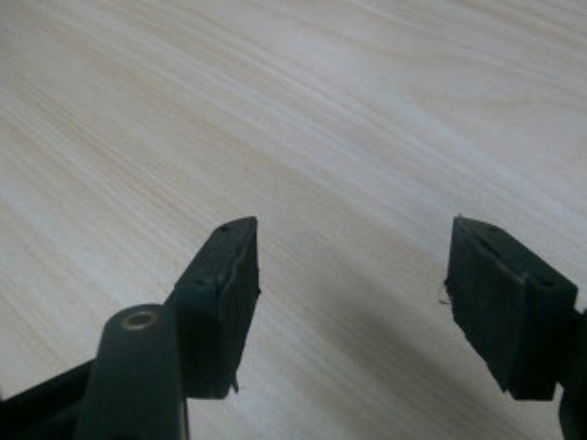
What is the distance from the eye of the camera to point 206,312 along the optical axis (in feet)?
0.241

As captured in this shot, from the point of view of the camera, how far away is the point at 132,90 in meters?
0.188

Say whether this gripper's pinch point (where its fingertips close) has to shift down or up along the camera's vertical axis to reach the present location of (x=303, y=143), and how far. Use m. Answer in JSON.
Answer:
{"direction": "up", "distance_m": 0.037}

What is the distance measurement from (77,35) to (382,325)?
0.204 metres

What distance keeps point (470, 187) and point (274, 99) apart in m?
0.087

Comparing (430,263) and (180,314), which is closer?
(180,314)

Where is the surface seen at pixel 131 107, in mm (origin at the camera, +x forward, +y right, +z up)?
(185, -73, 51)

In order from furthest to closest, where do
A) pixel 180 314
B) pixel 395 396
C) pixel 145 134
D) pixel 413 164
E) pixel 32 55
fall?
pixel 32 55 → pixel 145 134 → pixel 413 164 → pixel 395 396 → pixel 180 314

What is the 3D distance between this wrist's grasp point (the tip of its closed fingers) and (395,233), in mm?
36

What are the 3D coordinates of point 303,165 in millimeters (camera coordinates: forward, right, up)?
(158, 4, 21)

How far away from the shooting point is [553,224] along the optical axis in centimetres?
13.1

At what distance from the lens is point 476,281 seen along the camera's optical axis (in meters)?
0.076

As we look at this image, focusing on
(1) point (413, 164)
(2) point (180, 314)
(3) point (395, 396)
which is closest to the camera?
(2) point (180, 314)

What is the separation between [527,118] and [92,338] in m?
0.183

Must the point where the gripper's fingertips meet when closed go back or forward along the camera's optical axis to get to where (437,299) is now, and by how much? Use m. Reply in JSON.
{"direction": "forward", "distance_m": 0.019}

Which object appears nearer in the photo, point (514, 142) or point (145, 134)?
point (514, 142)

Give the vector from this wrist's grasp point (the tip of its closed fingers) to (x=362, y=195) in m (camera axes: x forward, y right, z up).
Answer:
(0.037, 0.010, 0.016)

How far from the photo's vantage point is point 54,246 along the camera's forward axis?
0.170 meters

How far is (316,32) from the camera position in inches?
6.99

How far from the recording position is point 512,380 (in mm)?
65

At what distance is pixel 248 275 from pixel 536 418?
0.098 metres

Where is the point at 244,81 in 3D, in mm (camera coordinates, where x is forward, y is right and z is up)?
(177, -21, 61)

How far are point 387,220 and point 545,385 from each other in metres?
0.085

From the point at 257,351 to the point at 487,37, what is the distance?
153 mm

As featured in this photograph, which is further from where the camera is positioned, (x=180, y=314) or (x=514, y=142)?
(x=514, y=142)

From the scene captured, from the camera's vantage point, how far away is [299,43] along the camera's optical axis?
0.177 metres

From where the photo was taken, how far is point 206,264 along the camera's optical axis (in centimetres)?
8.0
